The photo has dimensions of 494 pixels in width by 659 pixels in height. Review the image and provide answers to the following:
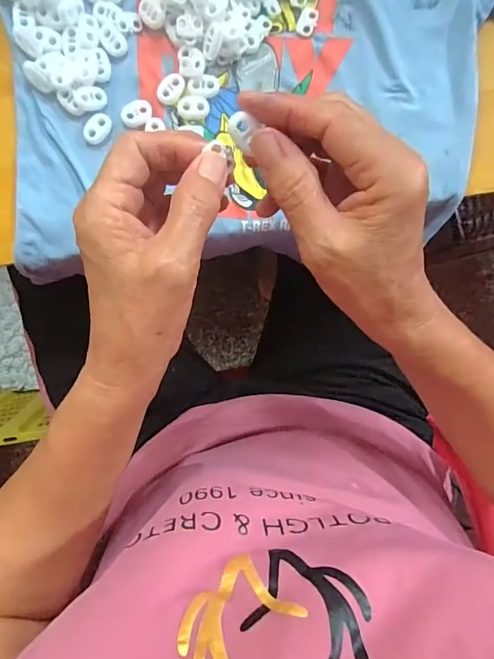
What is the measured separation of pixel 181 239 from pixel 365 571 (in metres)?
0.171

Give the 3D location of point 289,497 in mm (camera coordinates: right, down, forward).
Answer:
(25, 100, 262)

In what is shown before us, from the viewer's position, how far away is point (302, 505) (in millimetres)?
256

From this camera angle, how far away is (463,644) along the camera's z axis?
17.0 centimetres

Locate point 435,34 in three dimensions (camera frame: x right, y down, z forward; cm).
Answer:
(13.5, -21.4, 31.7)

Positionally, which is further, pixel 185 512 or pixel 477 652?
pixel 185 512

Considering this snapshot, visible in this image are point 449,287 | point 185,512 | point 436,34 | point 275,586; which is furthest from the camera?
point 449,287

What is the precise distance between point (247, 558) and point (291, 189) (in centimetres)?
18.0

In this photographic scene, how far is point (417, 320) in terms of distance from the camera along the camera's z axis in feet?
0.769

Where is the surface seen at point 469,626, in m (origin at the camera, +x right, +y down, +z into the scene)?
(0.085, 0.114, 0.174)

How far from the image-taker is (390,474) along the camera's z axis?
13.49 inches

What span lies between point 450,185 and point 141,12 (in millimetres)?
255

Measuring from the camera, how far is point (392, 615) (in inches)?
7.20

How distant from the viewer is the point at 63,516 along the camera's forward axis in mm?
259

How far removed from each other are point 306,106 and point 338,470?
0.242m

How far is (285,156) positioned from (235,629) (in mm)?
210

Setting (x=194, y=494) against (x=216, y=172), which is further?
(x=194, y=494)

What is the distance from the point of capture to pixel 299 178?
20.4 cm

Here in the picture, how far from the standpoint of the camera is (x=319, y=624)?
17.7cm

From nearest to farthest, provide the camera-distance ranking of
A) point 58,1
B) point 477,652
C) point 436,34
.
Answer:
point 477,652
point 58,1
point 436,34

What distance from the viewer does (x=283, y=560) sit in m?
0.207

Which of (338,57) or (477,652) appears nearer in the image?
(477,652)

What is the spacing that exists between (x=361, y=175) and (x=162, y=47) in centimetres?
20.1
